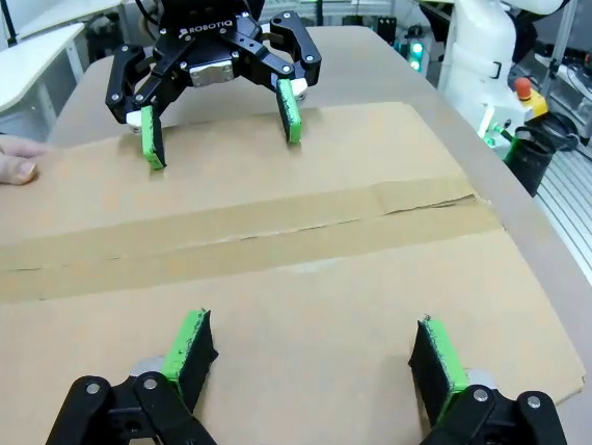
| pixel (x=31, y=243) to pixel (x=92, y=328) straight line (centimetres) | 8.6 |
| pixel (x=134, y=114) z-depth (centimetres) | 22.6 |
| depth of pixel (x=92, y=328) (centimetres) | 15.3 |
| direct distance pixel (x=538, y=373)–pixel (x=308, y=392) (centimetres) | 9.8 |
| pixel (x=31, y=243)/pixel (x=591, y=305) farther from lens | pixel (x=591, y=305) |
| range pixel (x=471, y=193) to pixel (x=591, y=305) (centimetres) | 20.3 |
